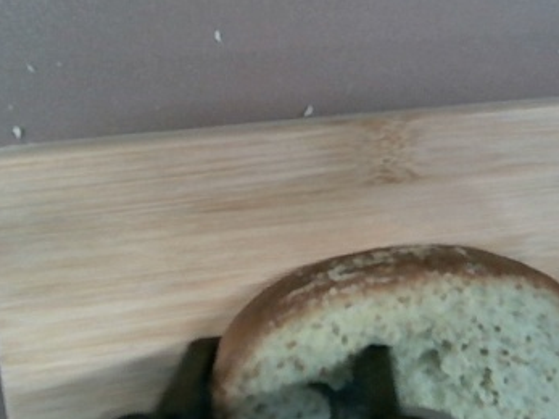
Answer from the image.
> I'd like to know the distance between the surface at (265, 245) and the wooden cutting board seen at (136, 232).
3.1 cm
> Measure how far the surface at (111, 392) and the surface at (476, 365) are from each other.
9.1 cm
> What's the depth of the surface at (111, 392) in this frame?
16.2 cm
